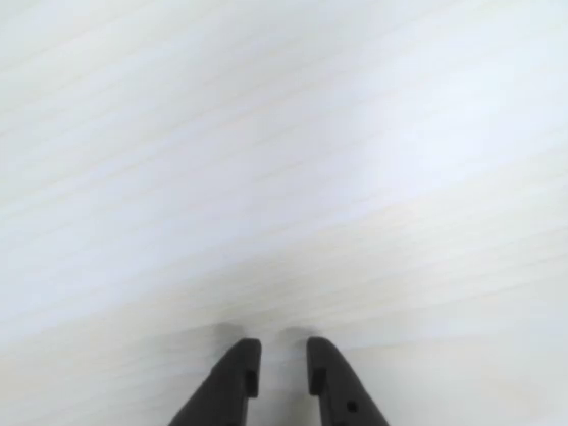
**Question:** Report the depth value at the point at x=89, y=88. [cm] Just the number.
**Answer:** 12.6

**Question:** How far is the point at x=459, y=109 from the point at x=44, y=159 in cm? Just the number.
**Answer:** 14.4

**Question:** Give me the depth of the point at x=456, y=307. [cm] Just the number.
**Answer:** 11.7

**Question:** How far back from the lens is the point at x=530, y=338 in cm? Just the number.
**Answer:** 11.5

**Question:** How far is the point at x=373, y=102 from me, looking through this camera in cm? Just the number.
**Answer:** 12.2

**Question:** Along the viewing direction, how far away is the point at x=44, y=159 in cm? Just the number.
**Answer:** 12.6

